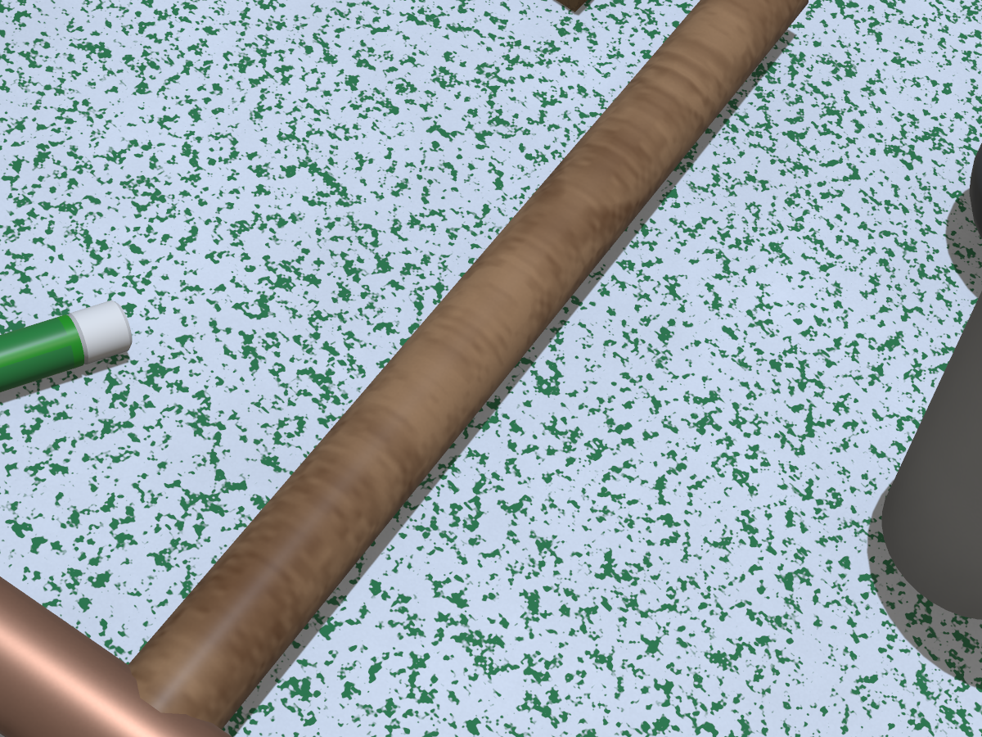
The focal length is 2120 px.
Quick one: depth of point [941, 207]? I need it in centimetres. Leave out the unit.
59.8

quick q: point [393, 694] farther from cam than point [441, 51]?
No.

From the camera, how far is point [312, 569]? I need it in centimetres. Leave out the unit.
47.0

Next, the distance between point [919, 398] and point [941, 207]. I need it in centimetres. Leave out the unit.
6.8

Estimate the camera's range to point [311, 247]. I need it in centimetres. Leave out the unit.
54.9

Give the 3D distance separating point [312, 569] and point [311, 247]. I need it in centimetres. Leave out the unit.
11.0

